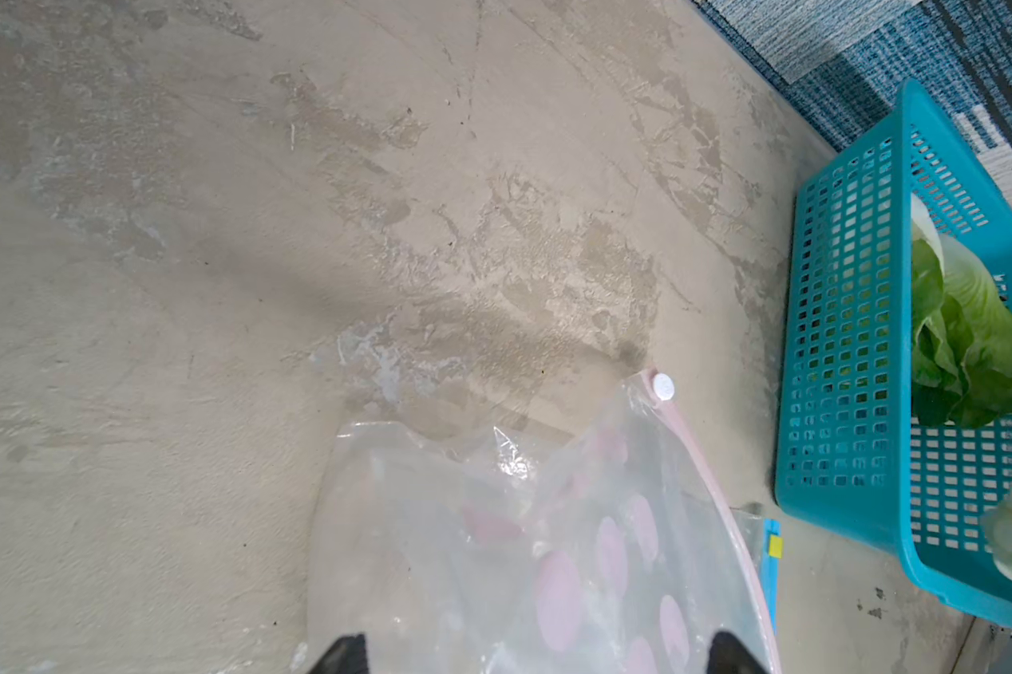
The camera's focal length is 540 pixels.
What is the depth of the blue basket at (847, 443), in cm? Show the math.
Real size ~ 31.5 cm
Edges: (891, 113), (913, 581)
Size in pixels = sqrt((913 - 891)**2 + (581 - 113)**2) = 469 px
Depth = focal length * real size / size in pixels = 540 * 31.5 / 469 = 36.3 cm
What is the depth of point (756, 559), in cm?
37.7
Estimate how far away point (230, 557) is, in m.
0.209
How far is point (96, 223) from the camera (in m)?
0.199
